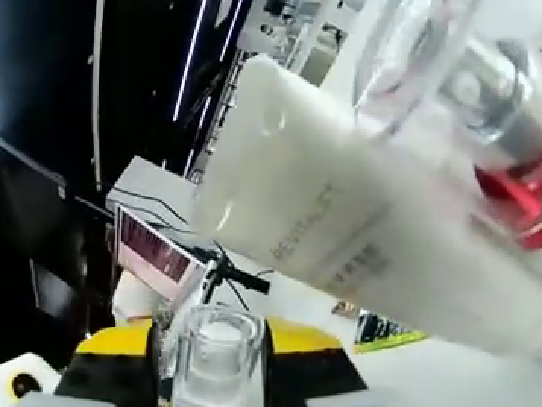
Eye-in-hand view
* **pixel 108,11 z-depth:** 2.404 m
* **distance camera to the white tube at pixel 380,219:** 0.067 m
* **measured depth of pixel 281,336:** 0.098 m
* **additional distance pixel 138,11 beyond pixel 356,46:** 2.029 m
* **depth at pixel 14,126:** 1.992 m
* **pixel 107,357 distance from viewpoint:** 0.075 m
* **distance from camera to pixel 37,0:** 1.510 m
